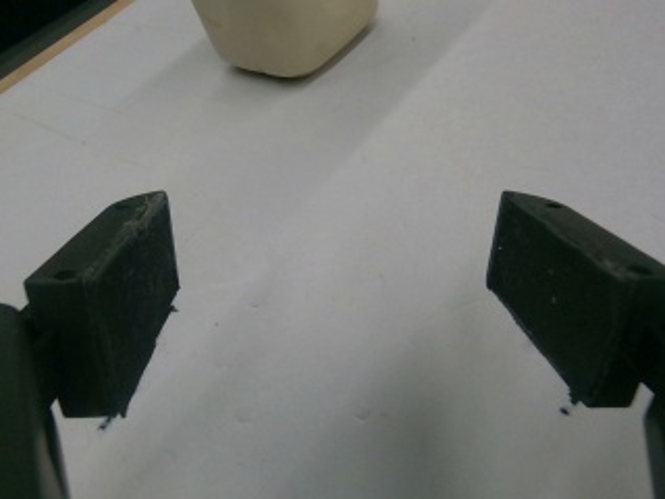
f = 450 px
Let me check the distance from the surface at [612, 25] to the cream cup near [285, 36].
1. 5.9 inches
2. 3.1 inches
1.
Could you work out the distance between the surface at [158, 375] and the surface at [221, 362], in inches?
0.9 inches.
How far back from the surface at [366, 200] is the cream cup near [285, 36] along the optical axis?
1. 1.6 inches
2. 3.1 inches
1.
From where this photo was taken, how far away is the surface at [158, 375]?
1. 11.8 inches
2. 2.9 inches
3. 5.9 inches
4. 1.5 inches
3.
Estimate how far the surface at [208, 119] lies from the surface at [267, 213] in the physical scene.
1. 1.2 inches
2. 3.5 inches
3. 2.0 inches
2.
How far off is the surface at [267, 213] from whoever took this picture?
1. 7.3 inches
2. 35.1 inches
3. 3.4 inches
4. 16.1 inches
1.
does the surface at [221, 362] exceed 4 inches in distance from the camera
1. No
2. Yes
2.
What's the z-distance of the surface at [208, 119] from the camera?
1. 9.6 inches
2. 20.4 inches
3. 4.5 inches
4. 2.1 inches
1.
